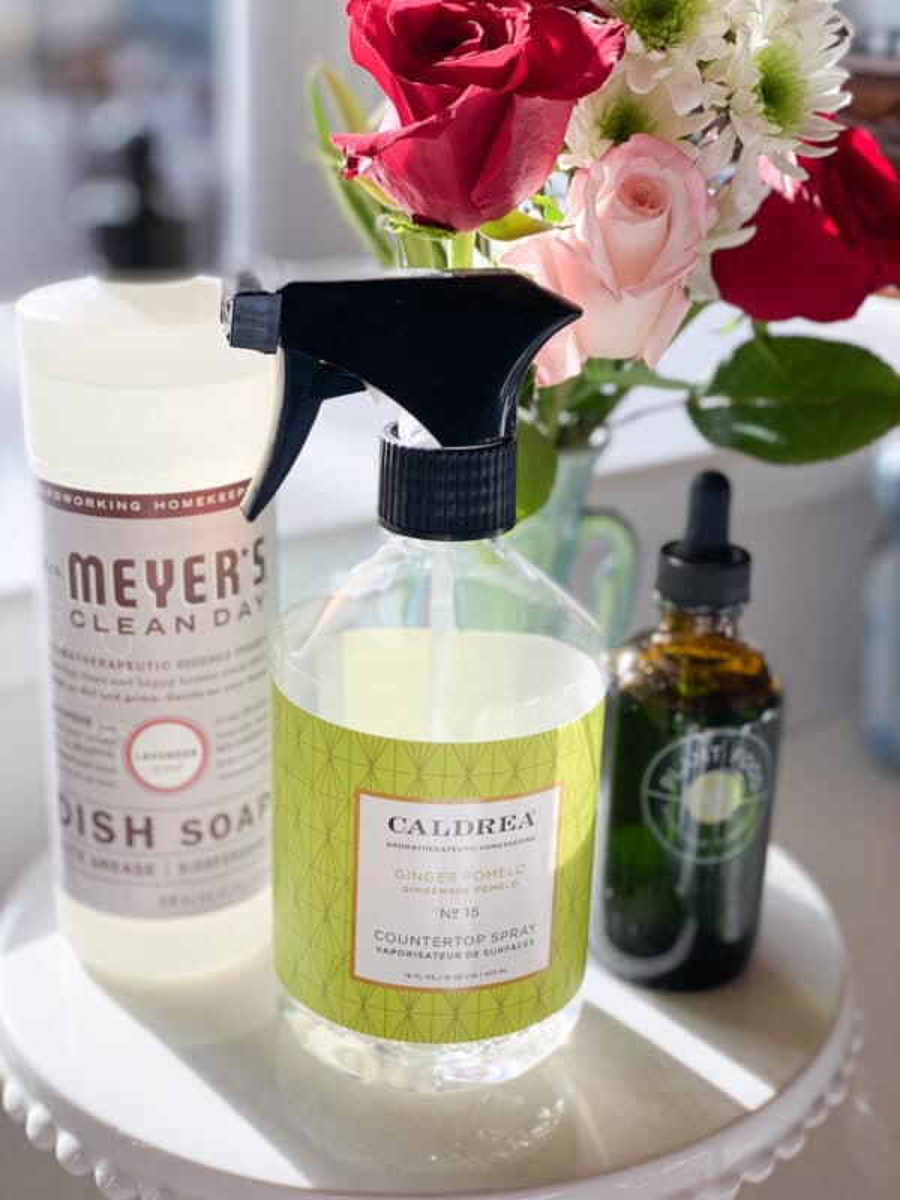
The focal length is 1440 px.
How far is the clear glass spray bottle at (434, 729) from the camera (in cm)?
45.3
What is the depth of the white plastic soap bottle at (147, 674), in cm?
48.1
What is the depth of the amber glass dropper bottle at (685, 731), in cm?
51.5
